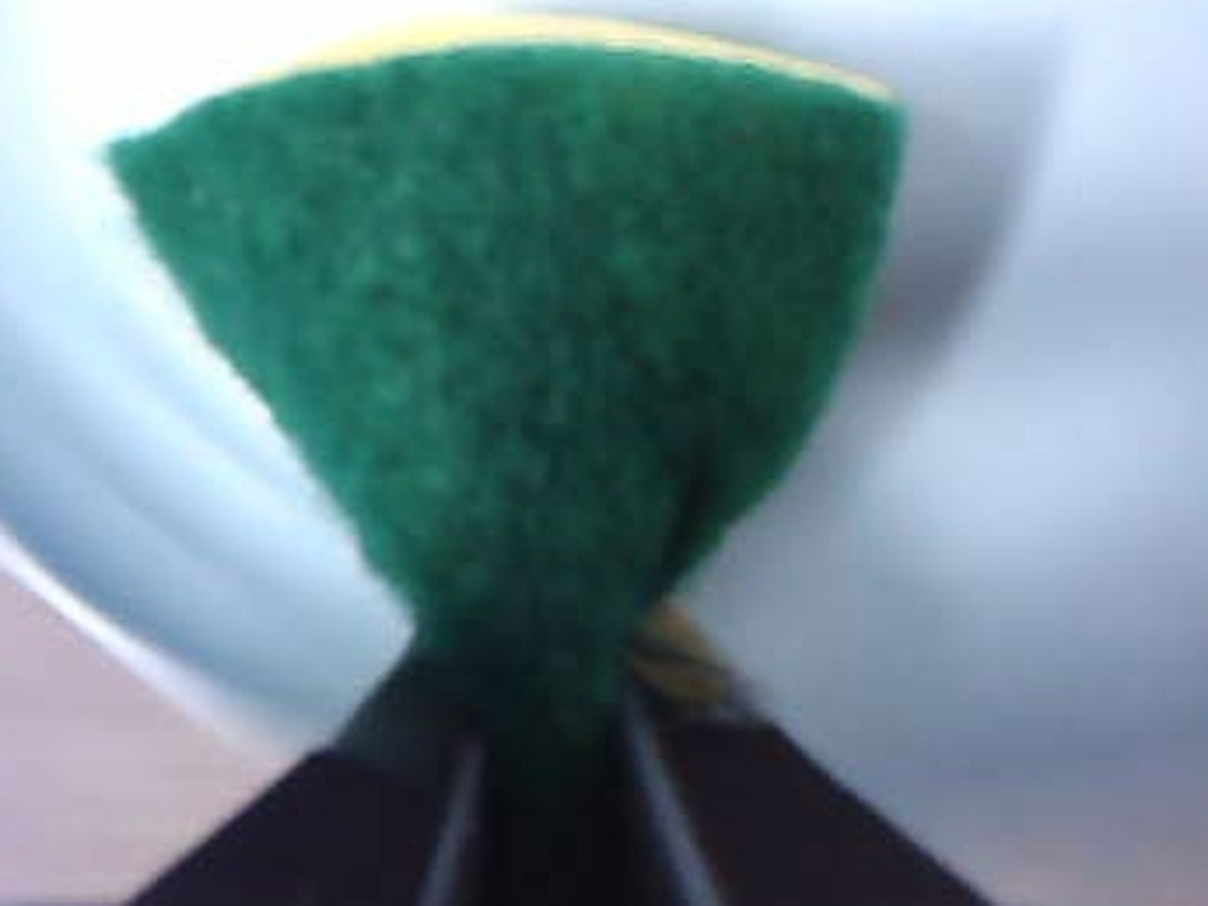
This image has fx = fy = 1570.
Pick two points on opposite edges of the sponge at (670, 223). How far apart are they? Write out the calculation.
True size ≈ 6.0 cm
Edge pixels: (312, 469), (873, 85)
Size in pixels = √((873 - 312)² + (469 - 85)²) = 680 px
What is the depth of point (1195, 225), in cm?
18.7
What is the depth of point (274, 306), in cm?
12.6
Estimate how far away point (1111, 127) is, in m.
0.186
